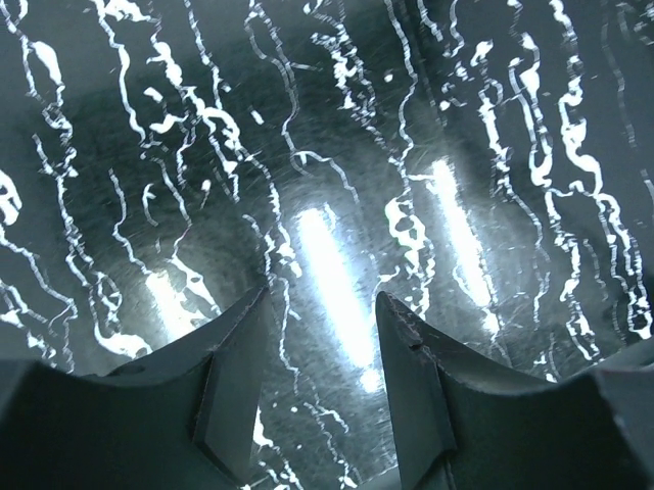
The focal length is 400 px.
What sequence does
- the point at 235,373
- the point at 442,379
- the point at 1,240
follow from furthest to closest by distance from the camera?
the point at 1,240, the point at 235,373, the point at 442,379

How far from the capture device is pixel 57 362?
26.1 centimetres

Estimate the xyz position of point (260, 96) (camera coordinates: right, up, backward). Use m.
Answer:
(-0.048, 0.107, -0.277)

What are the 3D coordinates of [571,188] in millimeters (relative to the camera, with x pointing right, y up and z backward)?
(207, 51, -335)

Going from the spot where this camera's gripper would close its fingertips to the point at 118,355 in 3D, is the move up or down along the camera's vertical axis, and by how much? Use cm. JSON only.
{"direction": "down", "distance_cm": 5.4}

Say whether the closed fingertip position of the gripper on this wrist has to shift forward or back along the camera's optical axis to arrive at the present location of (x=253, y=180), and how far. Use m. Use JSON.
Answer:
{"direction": "forward", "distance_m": 0.131}

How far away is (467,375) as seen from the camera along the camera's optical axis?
7.4 centimetres

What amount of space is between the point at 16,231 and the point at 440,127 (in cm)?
30.3

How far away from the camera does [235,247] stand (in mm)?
281

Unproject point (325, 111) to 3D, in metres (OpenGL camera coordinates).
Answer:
(-0.002, 0.099, -0.288)

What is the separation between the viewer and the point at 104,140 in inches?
10.19

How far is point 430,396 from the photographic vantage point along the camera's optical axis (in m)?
0.077

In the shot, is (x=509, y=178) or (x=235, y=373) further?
(x=509, y=178)

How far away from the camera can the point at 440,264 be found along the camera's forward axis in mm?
315

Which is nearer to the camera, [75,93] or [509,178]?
[75,93]

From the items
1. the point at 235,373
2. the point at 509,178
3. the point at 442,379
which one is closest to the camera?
the point at 442,379

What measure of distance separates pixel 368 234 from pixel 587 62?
0.239m

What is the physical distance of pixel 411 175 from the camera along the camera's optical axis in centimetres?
30.4

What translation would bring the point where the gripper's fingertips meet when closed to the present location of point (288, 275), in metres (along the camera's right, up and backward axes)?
(-0.027, 0.000, -0.141)

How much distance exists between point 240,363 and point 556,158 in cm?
33.0

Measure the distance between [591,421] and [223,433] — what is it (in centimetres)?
7.3

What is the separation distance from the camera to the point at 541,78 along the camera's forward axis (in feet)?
1.057

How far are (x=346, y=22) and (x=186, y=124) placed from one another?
136 millimetres

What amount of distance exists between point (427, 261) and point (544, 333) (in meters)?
0.128

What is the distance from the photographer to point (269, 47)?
0.907ft

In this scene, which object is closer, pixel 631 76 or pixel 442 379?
pixel 442 379

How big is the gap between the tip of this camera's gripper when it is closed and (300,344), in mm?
156
